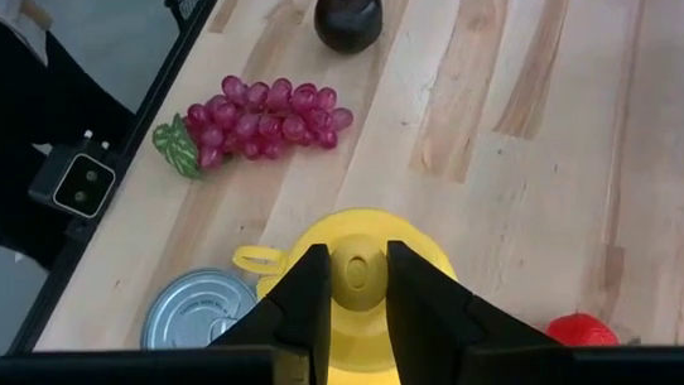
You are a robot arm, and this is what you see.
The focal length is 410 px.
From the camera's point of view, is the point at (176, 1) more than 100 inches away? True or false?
false

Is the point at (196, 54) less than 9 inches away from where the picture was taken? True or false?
false

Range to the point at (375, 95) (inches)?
roughly 13.6 inches

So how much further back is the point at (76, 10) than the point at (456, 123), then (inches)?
roughly 52.9 inches

